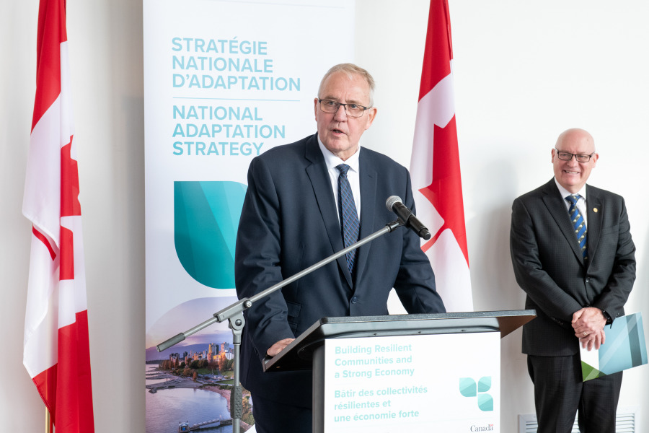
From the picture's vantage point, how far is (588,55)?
4.31 m

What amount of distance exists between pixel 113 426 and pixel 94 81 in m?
2.09

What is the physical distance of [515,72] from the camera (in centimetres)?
418

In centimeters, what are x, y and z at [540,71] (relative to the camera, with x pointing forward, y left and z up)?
(423, -155, 104)

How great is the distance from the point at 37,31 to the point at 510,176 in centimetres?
312

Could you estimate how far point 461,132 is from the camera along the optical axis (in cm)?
408

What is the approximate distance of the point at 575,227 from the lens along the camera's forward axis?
370 centimetres

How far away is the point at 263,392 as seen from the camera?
2.07m

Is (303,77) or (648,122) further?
(648,122)

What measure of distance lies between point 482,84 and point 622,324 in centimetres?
181

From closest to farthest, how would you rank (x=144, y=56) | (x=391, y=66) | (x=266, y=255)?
(x=266, y=255), (x=144, y=56), (x=391, y=66)

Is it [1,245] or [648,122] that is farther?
[648,122]

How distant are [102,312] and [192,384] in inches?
28.9

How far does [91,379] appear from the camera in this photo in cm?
357

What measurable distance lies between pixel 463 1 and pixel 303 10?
1.27m

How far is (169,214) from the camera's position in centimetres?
333

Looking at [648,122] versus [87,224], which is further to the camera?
[648,122]

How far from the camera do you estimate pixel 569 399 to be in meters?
3.56

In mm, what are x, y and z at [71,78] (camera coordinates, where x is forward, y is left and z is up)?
(3475, 1497, 815)

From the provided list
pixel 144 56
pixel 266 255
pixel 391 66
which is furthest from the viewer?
pixel 391 66

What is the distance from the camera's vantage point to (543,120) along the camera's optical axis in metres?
4.25

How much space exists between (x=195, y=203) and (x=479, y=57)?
2.23 meters

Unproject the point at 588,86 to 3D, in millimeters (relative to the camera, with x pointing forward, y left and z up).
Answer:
(4316, -1939, 955)
